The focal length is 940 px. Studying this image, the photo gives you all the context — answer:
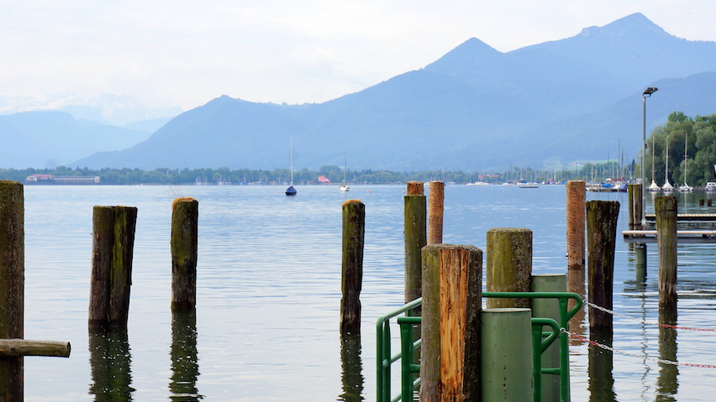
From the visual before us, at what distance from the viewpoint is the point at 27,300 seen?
26.7 metres

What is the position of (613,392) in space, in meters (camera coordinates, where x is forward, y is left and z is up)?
(14.91, -4.03, -3.02)

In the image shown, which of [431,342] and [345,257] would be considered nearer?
[431,342]

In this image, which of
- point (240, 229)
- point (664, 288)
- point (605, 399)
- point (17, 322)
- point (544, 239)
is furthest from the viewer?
point (240, 229)

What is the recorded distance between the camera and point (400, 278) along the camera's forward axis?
1295 inches

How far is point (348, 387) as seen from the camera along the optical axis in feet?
50.5

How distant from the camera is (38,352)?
8457 mm

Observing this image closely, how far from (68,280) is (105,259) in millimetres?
16010

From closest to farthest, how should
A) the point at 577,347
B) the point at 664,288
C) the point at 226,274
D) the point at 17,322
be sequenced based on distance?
the point at 17,322 → the point at 577,347 → the point at 664,288 → the point at 226,274

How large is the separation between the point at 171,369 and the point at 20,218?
27.0ft

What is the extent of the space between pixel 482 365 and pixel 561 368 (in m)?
2.94

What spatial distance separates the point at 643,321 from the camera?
2007 cm

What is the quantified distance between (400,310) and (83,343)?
1349 cm

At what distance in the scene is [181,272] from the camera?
2001 centimetres

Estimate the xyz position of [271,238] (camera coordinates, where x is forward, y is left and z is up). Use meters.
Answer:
(57.40, 5.30, -2.30)

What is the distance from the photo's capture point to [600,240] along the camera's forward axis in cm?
1934

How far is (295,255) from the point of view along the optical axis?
1711 inches

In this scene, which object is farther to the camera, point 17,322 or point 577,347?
point 577,347

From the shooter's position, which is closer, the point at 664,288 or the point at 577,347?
the point at 577,347

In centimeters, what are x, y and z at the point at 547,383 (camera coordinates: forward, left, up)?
(922, -185, -179)

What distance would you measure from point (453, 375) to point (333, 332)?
47.9 feet

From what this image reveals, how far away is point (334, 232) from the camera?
6533cm

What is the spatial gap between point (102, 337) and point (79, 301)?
917 centimetres
